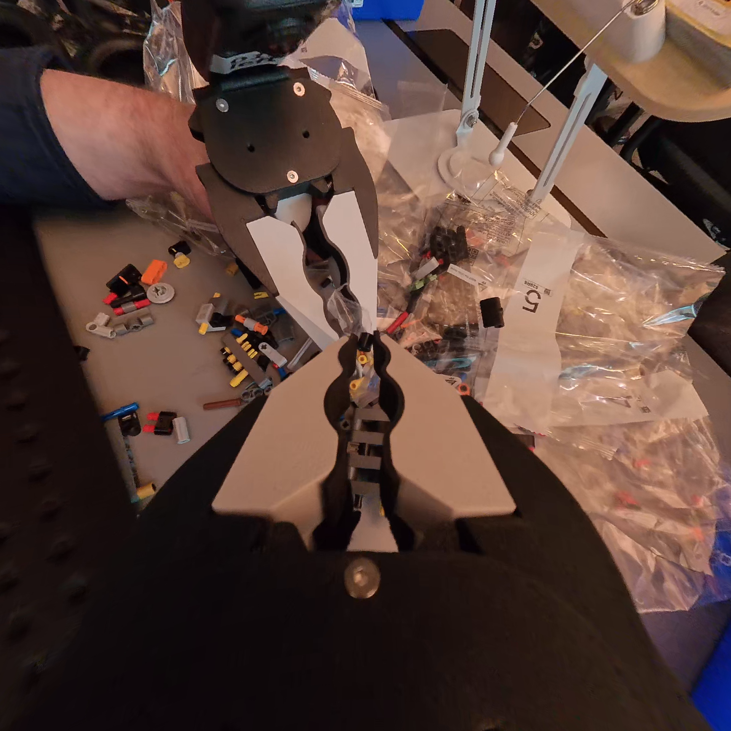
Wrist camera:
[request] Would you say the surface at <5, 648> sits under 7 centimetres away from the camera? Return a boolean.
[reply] False
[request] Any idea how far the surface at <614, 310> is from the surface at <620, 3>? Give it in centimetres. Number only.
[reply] 18.4
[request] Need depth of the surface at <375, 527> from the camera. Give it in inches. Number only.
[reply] 8.0
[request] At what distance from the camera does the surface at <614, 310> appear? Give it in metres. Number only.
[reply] 0.250
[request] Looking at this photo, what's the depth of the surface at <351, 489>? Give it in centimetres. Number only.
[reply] 19.5
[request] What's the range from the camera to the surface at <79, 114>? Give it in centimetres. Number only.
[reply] 19.0
